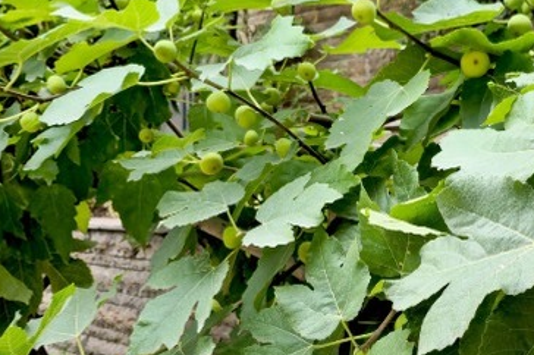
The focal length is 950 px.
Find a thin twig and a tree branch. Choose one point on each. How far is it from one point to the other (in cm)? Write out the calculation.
Thin twig: at (257, 109), depth ~ 115.2 cm
Tree branch: at (420, 41), depth ~ 107.4 cm
Difference across the image ~ 20.5 cm
Depth difference = 115.2 - 107.4 = 7.8 cm
Distance = sqrt(difference across the image**2 + depth difference**2) = sqrt(20.5**2 + 7.8**2) = 21.9 cm
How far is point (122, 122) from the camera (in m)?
1.281
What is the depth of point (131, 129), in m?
1.285
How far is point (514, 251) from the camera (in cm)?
84.6
